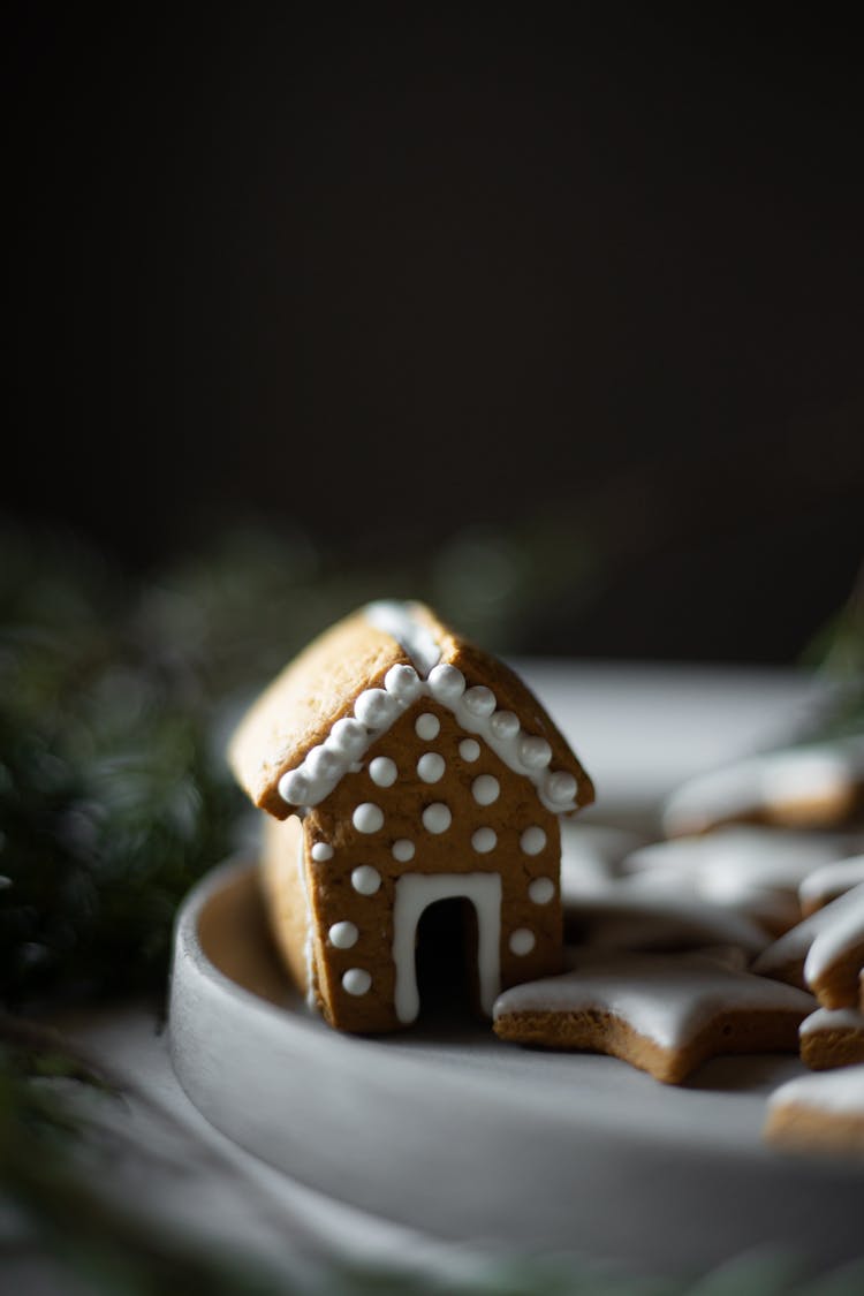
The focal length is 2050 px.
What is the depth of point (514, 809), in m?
0.329
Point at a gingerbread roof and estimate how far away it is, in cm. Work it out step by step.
Position in the image: (376, 697)
Edge pixels: (247, 713), (544, 711)
Size in the image = √((544 − 247)² + (713 − 711)²) = 297 px
Real size ≈ 4.7 cm
Depth = focal length × real size / size in the image = 2050 × 4.7 / 297 = 32.4 cm
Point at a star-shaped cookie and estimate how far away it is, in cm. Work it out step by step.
Position in the image: (653, 1009)
Edge pixels: (495, 1007), (809, 1013)
Size in the image = √((809 − 495)² + (1013 − 1007)²) = 314 px
Real size ≈ 4.8 cm
Depth = focal length × real size / size in the image = 2050 × 4.8 / 314 = 31.3 cm
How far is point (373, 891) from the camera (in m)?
0.322
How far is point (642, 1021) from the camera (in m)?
0.310
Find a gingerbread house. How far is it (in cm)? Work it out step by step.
Position in the image: (404, 816)
Edge pixels: (381, 601), (416, 1017)
Size in the image = √((416 − 381)² + (1017 − 601)²) = 417 px
Real size ≈ 6.6 cm
Depth = focal length × real size / size in the image = 2050 × 6.6 / 417 = 32.4 cm
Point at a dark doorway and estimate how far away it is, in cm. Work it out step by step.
Position in the image: (448, 961)
Edge pixels: (447, 1017), (448, 899)
Size in the image = √((448 − 447)² + (1017 − 899)²) = 118 px
Real size ≈ 2.1 cm
Depth = focal length × real size / size in the image = 2050 × 2.1 / 118 = 36.5 cm
